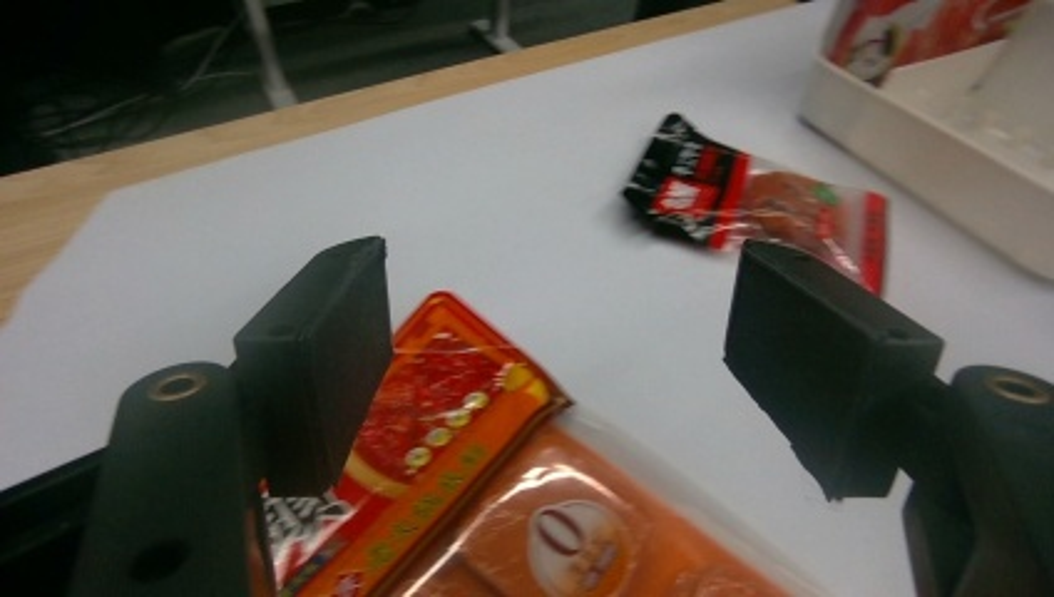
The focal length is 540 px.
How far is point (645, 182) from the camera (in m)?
0.339
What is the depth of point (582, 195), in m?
0.348
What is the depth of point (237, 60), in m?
1.734
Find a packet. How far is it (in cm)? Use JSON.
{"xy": [707, 192], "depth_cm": 33.5}
